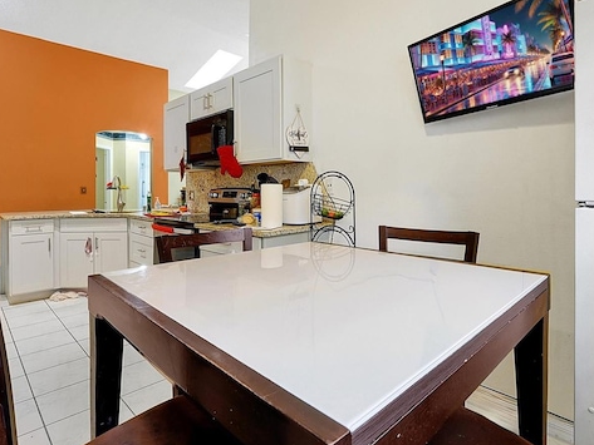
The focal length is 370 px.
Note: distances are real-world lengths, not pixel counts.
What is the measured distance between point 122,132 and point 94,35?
134cm

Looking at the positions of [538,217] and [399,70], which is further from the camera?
[399,70]

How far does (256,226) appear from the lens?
284 centimetres

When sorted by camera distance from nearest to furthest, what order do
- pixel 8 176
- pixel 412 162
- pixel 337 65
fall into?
pixel 412 162 < pixel 337 65 < pixel 8 176

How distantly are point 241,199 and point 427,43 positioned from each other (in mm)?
1911

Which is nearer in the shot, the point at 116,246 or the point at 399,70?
the point at 399,70

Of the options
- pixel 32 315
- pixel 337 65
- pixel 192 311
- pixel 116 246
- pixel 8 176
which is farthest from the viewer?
pixel 8 176

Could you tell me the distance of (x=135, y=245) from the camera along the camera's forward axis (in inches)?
156

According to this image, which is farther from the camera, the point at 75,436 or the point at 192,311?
the point at 75,436

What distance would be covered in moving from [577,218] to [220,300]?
3.84 ft

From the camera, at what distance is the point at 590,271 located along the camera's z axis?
1.15 metres

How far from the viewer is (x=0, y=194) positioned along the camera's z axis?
4851mm

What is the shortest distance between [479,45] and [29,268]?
4.32 m

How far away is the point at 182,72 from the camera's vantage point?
6404 millimetres

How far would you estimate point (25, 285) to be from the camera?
375cm

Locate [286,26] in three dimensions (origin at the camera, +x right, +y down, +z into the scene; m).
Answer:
(-0.08, -1.64, 3.06)

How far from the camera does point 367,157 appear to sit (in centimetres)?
248

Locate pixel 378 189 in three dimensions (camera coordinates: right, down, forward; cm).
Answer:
(55, -22, 242)

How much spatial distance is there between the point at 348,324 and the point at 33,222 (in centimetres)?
414

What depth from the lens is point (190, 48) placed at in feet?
18.2

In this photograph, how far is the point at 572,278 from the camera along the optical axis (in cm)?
163

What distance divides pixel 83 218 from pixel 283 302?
3.92 meters

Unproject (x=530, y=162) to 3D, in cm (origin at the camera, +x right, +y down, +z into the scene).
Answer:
(114, -29, 174)
